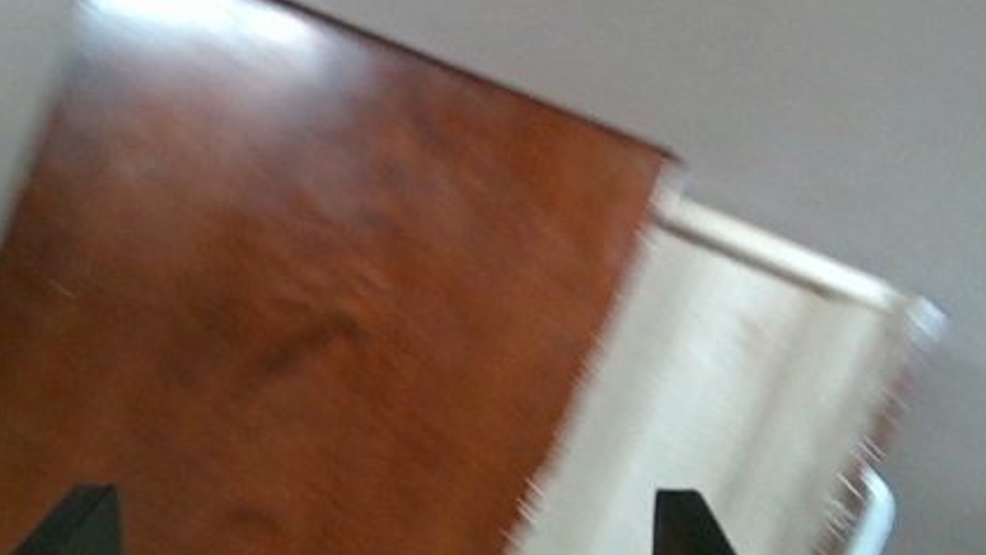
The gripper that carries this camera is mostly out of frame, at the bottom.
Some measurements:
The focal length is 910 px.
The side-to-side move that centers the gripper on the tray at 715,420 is fifteen centimetres to the right.
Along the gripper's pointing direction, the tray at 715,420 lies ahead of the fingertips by twenty-nine centimetres.
